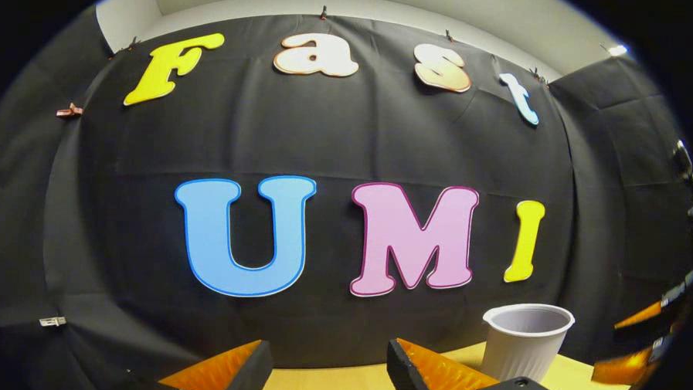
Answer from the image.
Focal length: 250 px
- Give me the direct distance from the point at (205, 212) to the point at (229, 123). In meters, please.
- around 0.251 m
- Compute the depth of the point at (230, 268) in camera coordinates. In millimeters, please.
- around 481 mm
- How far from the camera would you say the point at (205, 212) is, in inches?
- around 19.0 in
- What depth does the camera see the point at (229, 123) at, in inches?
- around 20.9 in
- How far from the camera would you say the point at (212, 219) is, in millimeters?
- around 485 mm
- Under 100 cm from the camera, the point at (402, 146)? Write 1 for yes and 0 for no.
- 1
